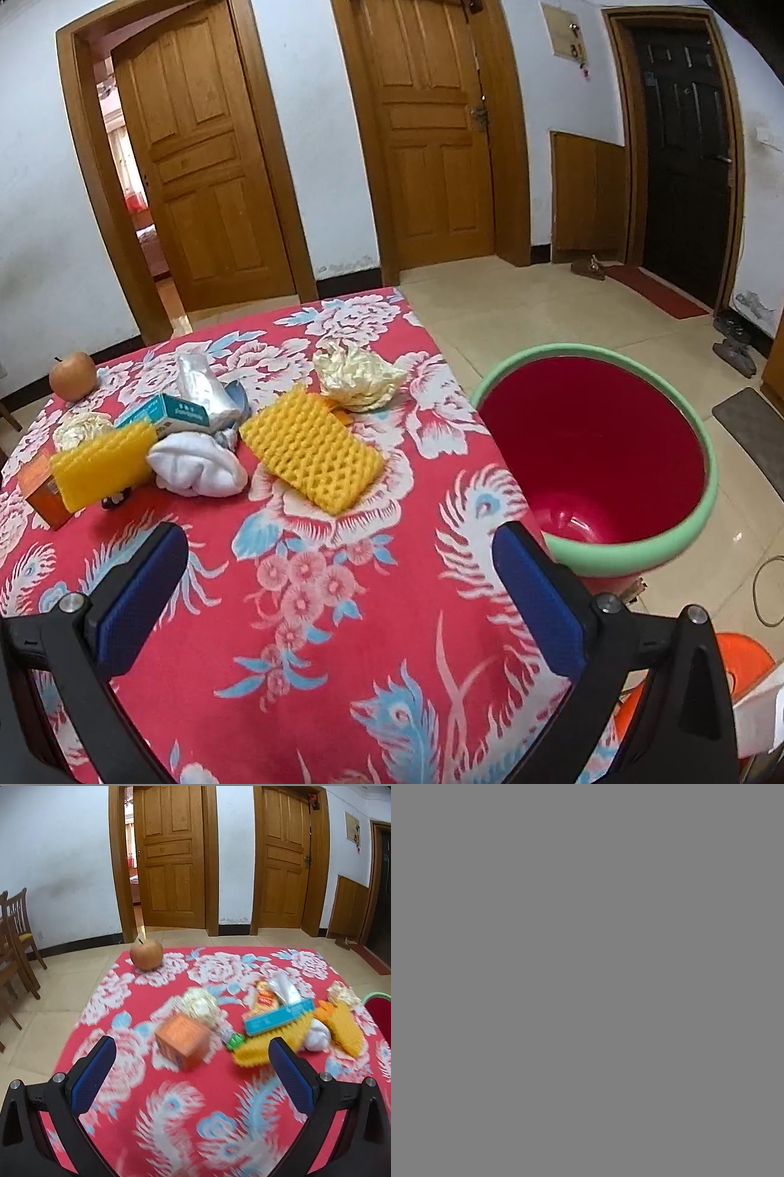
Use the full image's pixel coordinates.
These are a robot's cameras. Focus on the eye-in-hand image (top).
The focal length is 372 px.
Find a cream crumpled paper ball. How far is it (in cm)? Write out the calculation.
Position in the image: (359, 374)
Opposite edges: (314, 354), (390, 399)
Size in the image = √((390 - 314)² + (399 - 354)²) = 88 px
Real size ≈ 6.8 cm
Depth = focal length · real size / size in the image = 372 · 6.8 / 88 = 28.7 cm
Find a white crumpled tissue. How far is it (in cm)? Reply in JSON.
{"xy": [198, 467], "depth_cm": 22.0}
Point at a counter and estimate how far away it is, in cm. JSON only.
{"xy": [338, 633], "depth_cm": 16.3}
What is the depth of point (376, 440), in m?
0.27
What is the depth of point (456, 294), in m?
1.73
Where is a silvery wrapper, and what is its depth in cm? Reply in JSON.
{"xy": [202, 384], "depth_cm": 28.5}
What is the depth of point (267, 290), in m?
2.04
